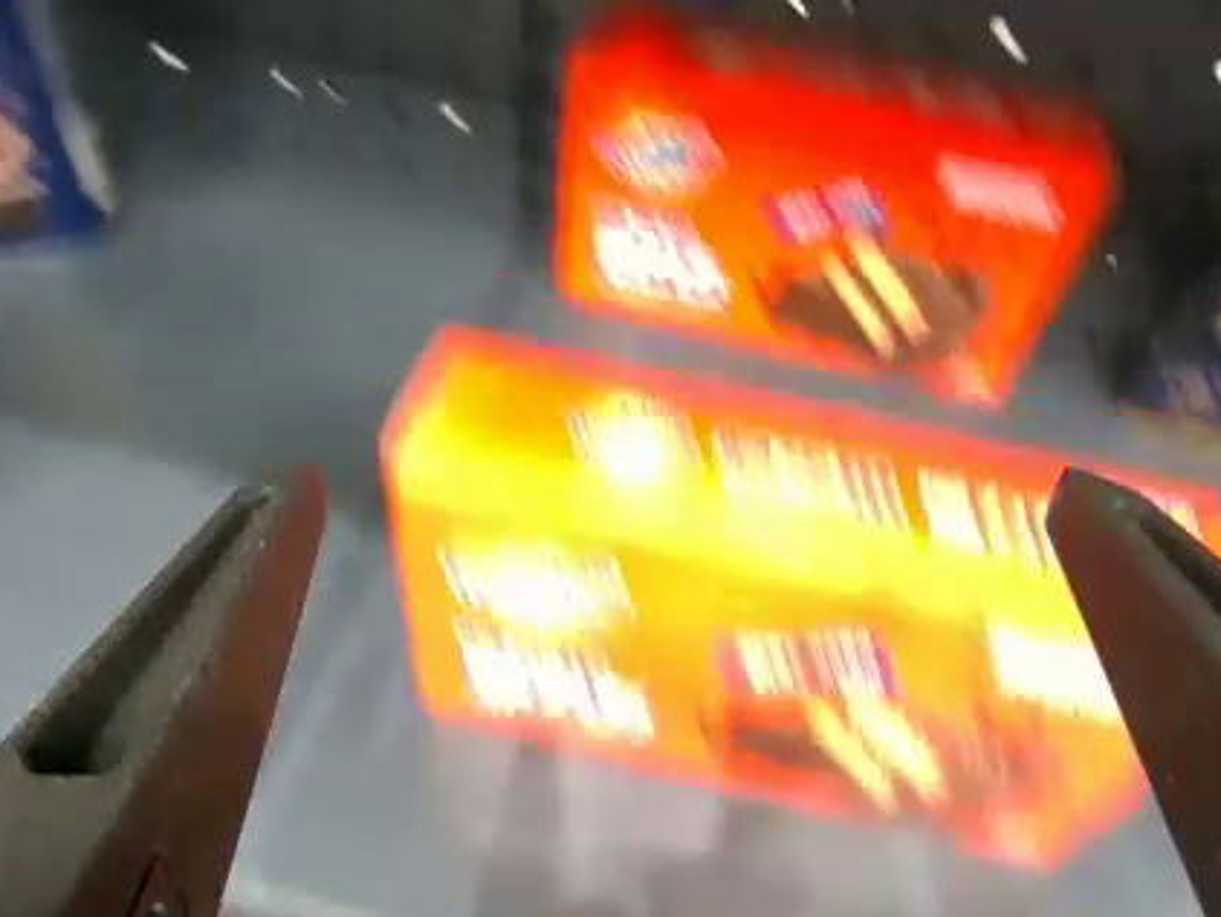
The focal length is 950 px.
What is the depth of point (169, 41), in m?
0.385
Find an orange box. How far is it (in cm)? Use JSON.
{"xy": [840, 206], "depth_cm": 32.5}
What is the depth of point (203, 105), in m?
0.401
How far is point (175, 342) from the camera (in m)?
0.347
